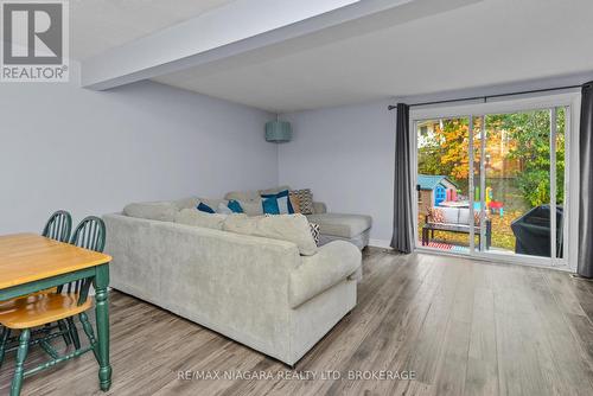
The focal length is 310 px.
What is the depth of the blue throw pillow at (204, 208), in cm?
378.3
